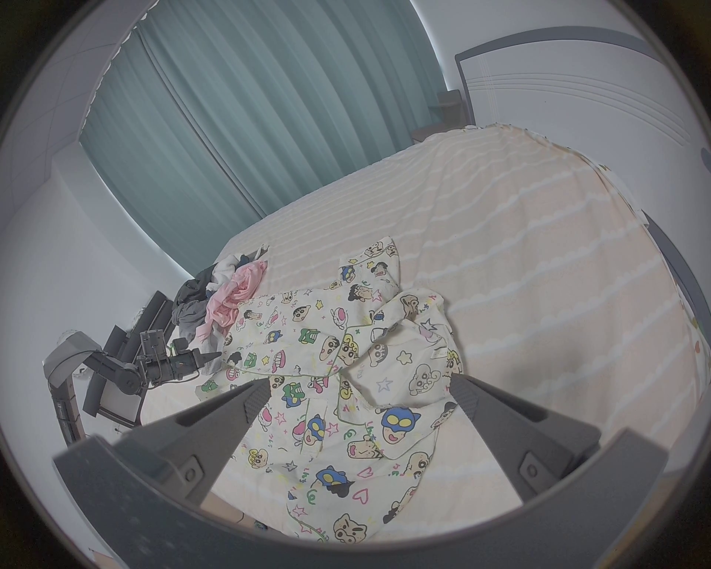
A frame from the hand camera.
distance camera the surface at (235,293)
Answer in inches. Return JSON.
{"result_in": 23.0}
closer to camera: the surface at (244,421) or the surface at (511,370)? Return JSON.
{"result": "surface at (244,421)"}
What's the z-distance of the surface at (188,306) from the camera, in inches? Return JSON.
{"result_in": 22.4}
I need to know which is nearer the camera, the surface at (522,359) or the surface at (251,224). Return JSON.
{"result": "surface at (522,359)"}
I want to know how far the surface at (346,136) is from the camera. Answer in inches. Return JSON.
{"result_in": 44.3}
